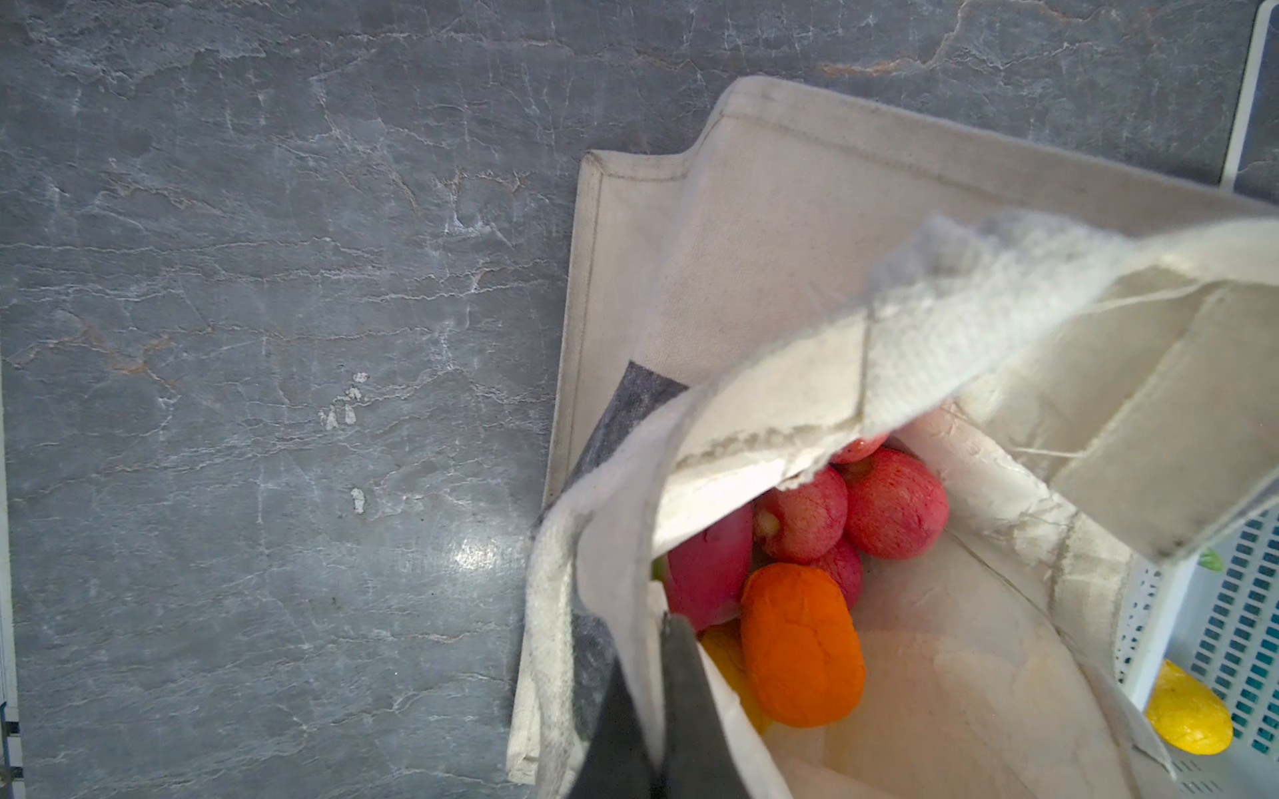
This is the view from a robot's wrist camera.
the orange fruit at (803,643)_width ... 55 mm
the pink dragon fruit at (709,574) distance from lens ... 221 mm
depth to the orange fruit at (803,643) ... 213 mm
